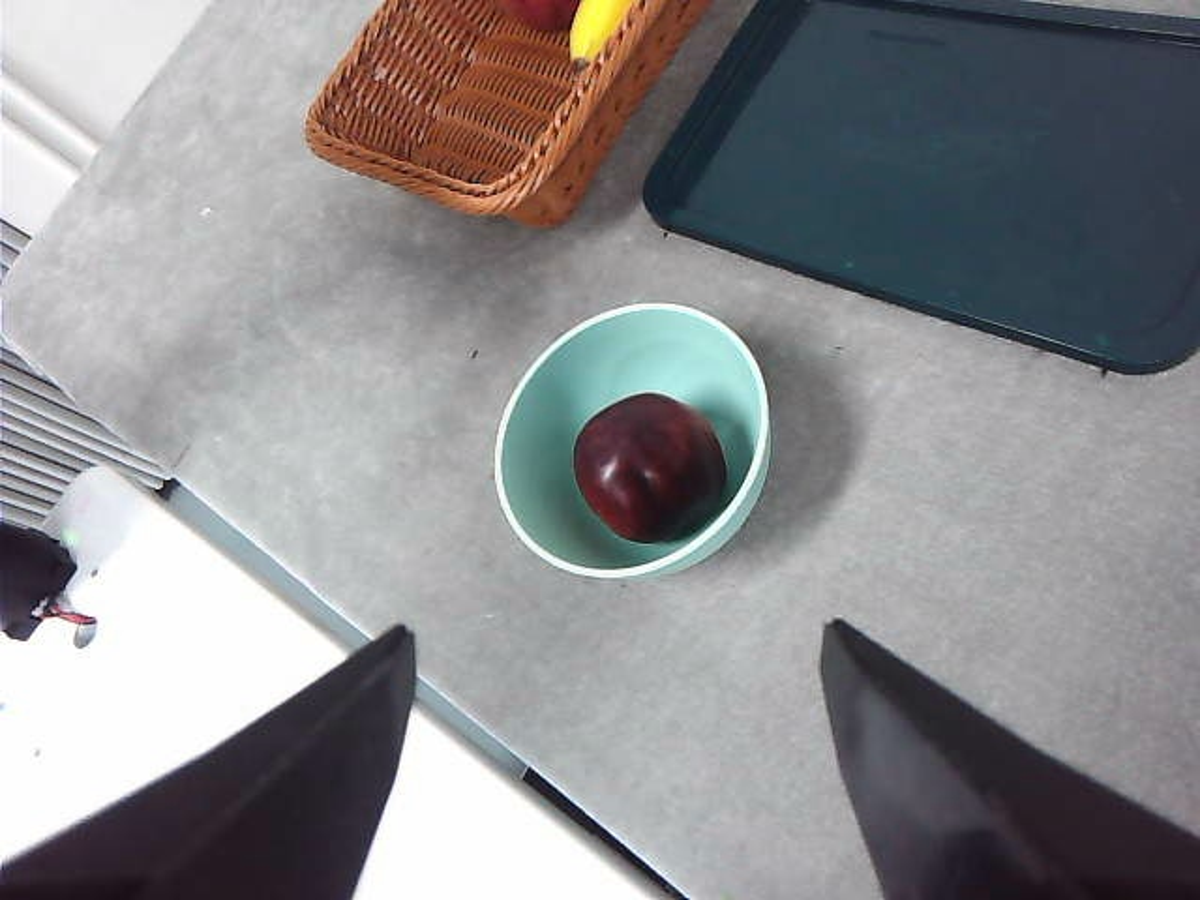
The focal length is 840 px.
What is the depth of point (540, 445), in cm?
36.7
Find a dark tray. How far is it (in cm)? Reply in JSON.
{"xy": [972, 164], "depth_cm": 38.2}
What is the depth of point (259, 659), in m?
0.443
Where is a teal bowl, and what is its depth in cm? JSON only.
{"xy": [660, 347], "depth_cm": 36.1}
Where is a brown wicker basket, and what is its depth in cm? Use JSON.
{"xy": [464, 107], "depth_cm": 53.0}
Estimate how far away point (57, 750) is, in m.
0.478
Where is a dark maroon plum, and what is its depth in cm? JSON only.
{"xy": [647, 450], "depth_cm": 32.9}
